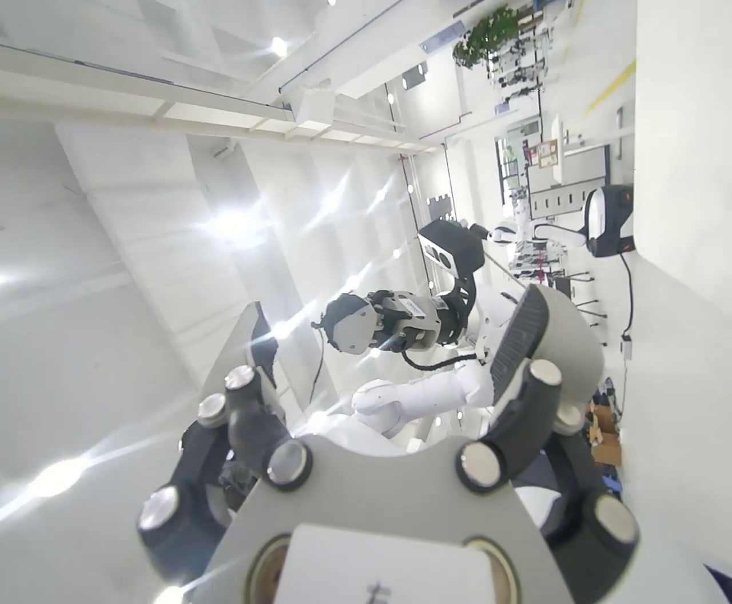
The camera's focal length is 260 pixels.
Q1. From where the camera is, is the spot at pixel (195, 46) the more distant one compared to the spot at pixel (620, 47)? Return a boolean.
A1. True

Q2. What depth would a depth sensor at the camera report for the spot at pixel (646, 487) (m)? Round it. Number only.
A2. 2.3

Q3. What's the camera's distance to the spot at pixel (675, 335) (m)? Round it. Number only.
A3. 1.6

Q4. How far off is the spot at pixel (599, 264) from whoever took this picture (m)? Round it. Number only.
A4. 3.2

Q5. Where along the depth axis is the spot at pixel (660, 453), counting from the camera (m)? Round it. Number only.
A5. 2.0

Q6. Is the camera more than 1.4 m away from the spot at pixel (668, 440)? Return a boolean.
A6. True

